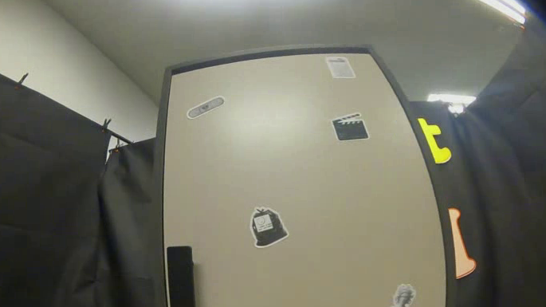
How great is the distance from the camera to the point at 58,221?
2.788 feet

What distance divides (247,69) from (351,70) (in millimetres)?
178

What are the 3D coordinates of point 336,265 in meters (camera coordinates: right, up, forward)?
(0.080, -0.145, 0.267)

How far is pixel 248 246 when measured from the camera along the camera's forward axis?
0.28 meters

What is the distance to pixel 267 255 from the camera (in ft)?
0.91

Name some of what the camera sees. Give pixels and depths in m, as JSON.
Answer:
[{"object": "black handle", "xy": [182, 299], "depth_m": 0.231}, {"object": "tall pale cabinet", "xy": [304, 250], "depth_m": 0.278}]

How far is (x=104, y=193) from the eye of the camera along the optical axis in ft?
3.52

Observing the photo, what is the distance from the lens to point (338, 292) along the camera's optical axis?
0.823 feet

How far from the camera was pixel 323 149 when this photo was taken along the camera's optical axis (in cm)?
34.0

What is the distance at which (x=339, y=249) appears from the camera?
276 millimetres

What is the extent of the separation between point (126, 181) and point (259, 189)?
1.08 metres

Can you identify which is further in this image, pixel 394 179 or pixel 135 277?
pixel 135 277

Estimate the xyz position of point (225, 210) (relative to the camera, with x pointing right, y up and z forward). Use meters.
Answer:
(-0.059, -0.082, 0.308)

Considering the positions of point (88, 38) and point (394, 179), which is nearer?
point (394, 179)

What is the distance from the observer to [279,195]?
31.3cm

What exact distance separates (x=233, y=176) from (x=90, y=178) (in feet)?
4.06

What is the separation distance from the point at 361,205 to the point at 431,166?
13.2cm

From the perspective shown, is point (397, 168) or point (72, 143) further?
point (72, 143)
